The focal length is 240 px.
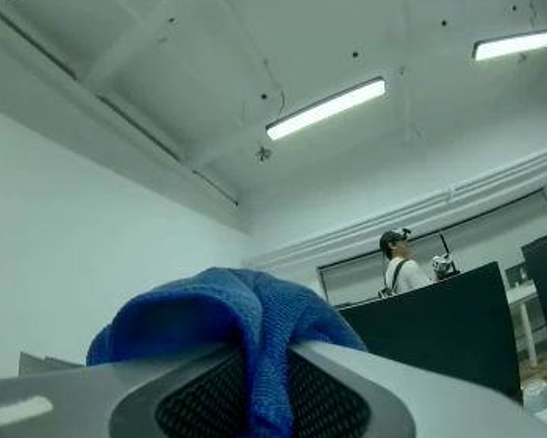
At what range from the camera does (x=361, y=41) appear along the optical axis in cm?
195.7

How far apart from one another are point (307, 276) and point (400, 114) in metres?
2.49

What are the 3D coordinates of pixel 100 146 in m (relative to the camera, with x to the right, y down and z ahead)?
(-1.704, -0.721, 1.992)

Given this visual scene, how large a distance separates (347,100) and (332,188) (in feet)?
4.68

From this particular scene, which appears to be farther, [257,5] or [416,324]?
[257,5]

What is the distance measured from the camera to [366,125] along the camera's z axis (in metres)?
2.87

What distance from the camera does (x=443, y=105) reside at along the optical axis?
8.294 feet

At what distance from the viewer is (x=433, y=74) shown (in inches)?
85.77

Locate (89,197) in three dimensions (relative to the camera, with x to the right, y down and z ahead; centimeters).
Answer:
(-136.3, -16.0, 150.5)

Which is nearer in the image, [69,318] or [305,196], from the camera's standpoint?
[69,318]

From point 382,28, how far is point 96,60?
109.94 inches

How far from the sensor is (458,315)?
29.1 cm

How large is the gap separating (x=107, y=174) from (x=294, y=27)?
2089mm

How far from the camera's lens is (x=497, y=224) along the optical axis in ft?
7.69

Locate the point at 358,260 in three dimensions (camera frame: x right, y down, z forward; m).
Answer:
(1.160, 0.564, 3.083)

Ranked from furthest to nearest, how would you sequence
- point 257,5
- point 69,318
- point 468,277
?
point 257,5 → point 69,318 → point 468,277

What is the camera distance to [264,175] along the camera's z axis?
3572 mm

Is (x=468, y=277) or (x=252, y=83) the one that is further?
(x=252, y=83)

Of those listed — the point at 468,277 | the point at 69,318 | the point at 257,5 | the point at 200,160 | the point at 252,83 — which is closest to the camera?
the point at 468,277

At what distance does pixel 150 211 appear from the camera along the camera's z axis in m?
2.03

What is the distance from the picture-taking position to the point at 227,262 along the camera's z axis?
2.81 m

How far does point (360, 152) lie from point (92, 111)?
327.3 centimetres

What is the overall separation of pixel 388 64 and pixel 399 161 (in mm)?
1233
